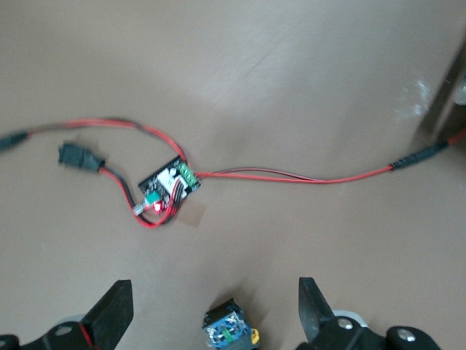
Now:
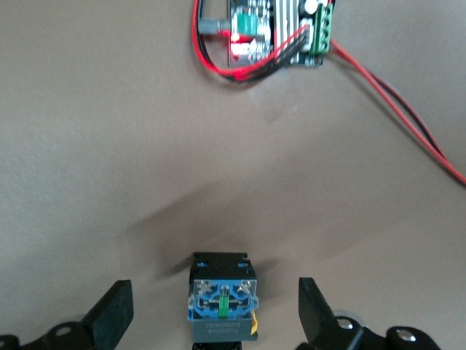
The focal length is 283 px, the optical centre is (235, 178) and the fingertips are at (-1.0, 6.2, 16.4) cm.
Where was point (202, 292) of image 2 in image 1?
[212, 334]
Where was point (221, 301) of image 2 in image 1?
[224, 333]
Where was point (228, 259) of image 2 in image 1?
[221, 307]
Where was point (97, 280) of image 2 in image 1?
out of view
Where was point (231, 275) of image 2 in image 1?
[221, 316]
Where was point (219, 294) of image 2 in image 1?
[220, 330]
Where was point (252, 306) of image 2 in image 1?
[242, 327]
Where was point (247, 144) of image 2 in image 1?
[193, 243]
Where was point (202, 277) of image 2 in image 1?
[207, 325]
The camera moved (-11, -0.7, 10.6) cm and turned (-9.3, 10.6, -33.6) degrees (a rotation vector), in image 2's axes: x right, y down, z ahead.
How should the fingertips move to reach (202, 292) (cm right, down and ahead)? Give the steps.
Match in image 1: (212, 334)
Lens distortion: small
Without the rotation = (212, 334) rotated by (9.3, -10.6, 33.6) degrees = (94, 236)
Shift in x = 94 - 202 = -108 px
Pixels from centre = 94 - 235 = -141 px
Depth = (focal length · move right - pixels from centre · move ahead) / shift = (283 · (-11) - (-141) · 10.6) / (-108) = (-3113 - (-1494.6)) / (-108) = -1618.4 / (-108) = 15.0 cm
Right of the camera = (x - centre x) · depth / focal length = (202 - 235) · 15.0 / 283 = -1.7 cm
Down from the camera = (y - centre y) · depth / focal length = (292 - 178) · 15.0 / 283 = 6.0 cm
From the fingertips = (right, down, depth) - fingertips = (-1.7, 6.0, 15.0) - (-1.0, 6.2, 16.4) = (-0.7, -0.2, -1.4) cm
Between the fingers? yes
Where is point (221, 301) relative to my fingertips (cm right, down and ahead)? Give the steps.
Match in image 1: (224, 333)
Lens distortion: small
Without the rotation = (224, 333) rotated by (9.3, -10.6, 33.6) degrees = (105, 241)
Shift in x = 105 - 221 = -116 px
Pixels from centre = 105 - 235 = -130 px
Depth = (focal length · move right - pixels from centre · move ahead) / shift = (283 · (-11) - (-130) · 10.6) / (-116) = (-3113 - (-1378)) / (-116) = -1735 / (-116) = 15.0 cm
Right of the camera = (x - centre x) · depth / focal length = (221 - 235) · 15.0 / 283 = -0.7 cm
Down from the camera = (y - centre y) · depth / focal length = (301 - 178) · 15.0 / 283 = 6.5 cm
From the fingertips = (right, down, depth) - fingertips = (-0.7, 6.5, 15.0) - (-1.0, 6.2, 16.4) = (0.3, 0.3, -1.4) cm
Between the fingers? yes
